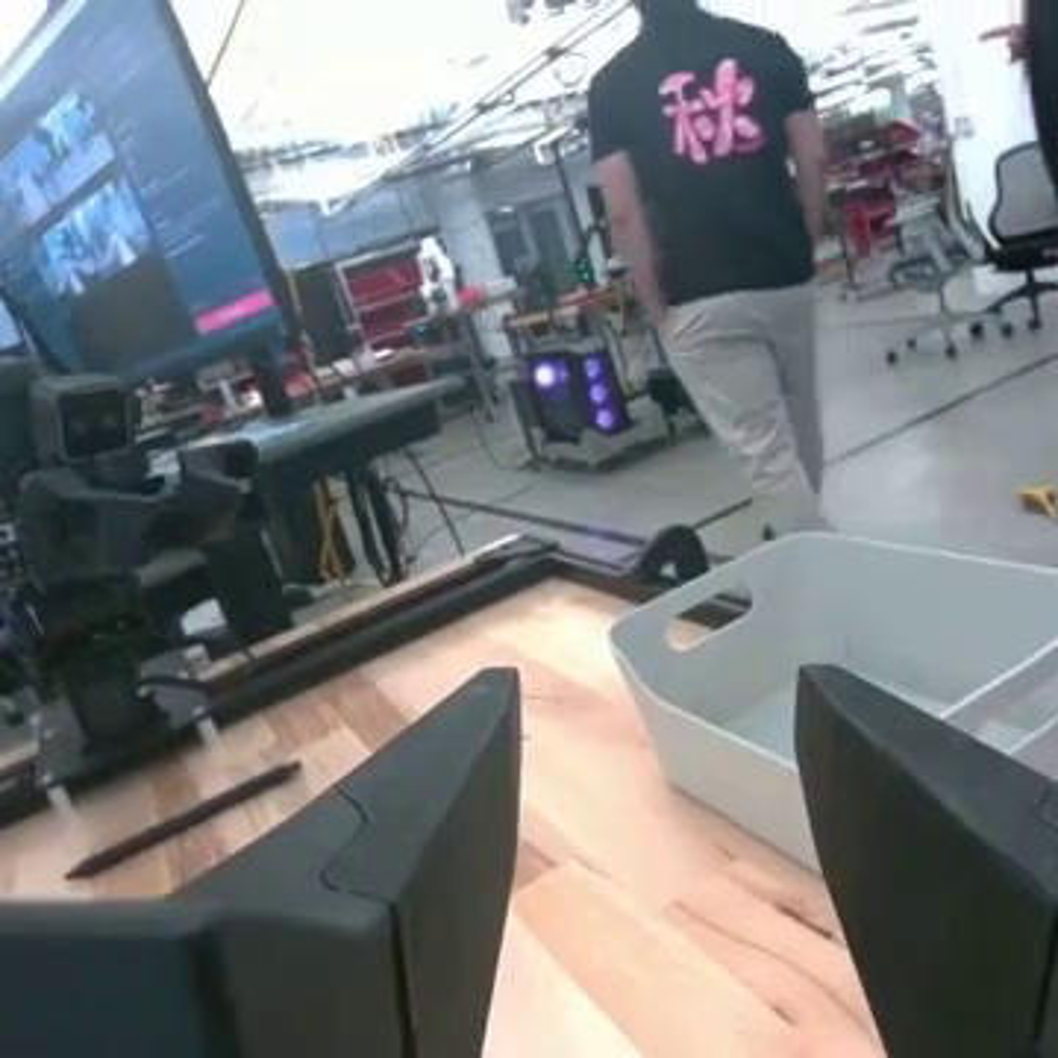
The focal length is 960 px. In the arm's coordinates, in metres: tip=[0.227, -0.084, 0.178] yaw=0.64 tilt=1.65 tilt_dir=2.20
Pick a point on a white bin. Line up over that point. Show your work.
White bin: pixel (971, 633)
Spot straight below the gripper: below the picture
Gap right in the picture ≈ 0.138 m
Gap up in the picture ≈ 0.300 m
Picture right, in the arm's axes = (cos(yaw), sin(yaw)) = (cos(0.64), sin(0.64)) = (0.802, 0.597)
Picture up, in the arm's axes = (-sin(yaw), cos(yaw)) = (-0.597, 0.802)
Move = gap right × picture right + gap up × picture up = 0.138 × (0.802, 0.597) + 0.300 × (-0.597, 0.802) = (-0.068, 0.323) m
Goal = tip + move = (0.227, -0.084) + (-0.068, 0.323) = (0.159, 0.239) m
Length of the move = √((-0.068)² + 0.323²) = 0.330 m
Already lined up (within 0.02 m)? 0.330 ≥ 0.02, so no
